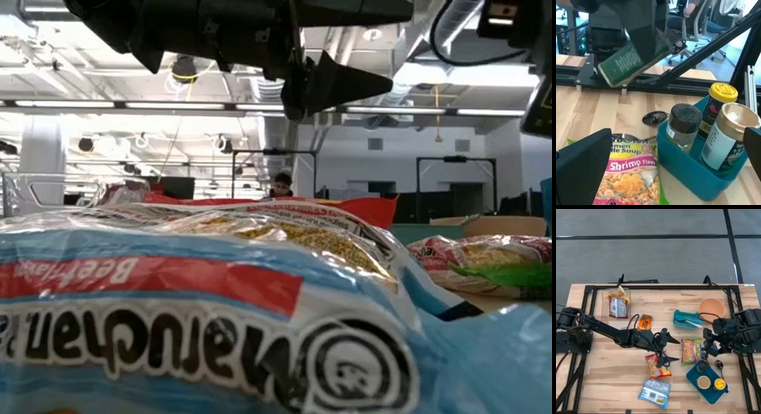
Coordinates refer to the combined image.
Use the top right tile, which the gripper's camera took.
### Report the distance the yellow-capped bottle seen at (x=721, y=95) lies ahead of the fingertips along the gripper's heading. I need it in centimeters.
20.4

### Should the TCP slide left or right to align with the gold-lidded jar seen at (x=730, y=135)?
right

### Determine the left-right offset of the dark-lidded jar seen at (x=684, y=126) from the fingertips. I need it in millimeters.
right: 16

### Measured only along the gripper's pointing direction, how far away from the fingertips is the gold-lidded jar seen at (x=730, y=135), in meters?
0.127

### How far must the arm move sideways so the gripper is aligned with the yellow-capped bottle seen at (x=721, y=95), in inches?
right: 3.4

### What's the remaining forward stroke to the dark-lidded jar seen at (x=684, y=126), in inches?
4.9

